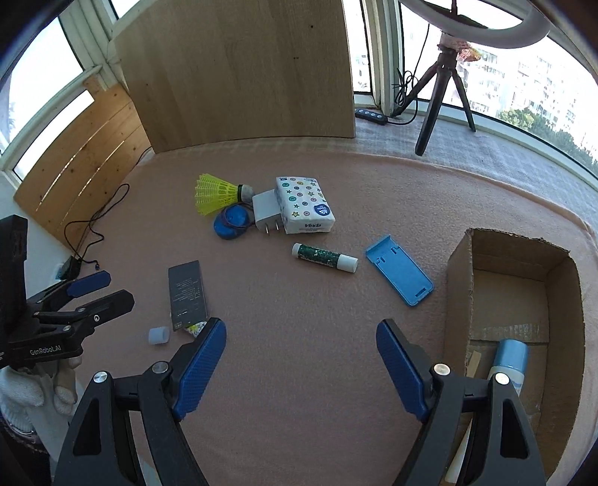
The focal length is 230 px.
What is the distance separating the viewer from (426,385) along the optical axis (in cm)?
6.2

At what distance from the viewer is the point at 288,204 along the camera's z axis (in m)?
0.245

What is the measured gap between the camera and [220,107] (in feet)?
1.227

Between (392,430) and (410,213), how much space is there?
24.2cm

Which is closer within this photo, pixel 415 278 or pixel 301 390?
pixel 301 390

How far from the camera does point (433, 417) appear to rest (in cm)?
4.8

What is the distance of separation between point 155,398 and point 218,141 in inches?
20.49

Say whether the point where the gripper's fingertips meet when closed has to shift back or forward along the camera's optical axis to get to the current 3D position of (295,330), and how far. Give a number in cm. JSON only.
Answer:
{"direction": "forward", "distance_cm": 9.3}

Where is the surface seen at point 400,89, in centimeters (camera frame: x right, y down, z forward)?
(18.3, -31.1, 30.8)

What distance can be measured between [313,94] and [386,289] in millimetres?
322

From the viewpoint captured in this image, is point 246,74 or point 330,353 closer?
point 330,353

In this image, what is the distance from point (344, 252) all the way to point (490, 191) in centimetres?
25.4

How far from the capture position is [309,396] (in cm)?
18.8

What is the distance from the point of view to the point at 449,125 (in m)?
0.339

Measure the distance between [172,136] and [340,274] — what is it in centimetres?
54.5

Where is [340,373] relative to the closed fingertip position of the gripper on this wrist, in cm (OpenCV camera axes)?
(3.6, 6.9, 6.4)

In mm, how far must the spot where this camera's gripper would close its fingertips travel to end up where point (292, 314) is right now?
104

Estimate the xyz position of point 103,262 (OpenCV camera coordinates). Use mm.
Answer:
(-411, 6, 352)

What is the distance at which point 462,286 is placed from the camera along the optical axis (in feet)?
0.520

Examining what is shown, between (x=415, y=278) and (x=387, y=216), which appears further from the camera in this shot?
(x=387, y=216)

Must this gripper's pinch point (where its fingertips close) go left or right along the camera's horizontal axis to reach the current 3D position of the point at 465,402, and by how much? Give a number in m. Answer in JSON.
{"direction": "right", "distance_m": 0.058}

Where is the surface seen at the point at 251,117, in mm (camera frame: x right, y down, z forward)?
(-95, -274, 378)

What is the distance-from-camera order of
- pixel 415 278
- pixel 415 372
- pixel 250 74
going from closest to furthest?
pixel 415 372
pixel 415 278
pixel 250 74

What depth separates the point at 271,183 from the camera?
333mm

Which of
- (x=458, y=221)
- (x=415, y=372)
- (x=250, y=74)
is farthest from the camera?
(x=250, y=74)

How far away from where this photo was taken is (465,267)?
0.159m

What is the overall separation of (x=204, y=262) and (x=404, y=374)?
0.274 m
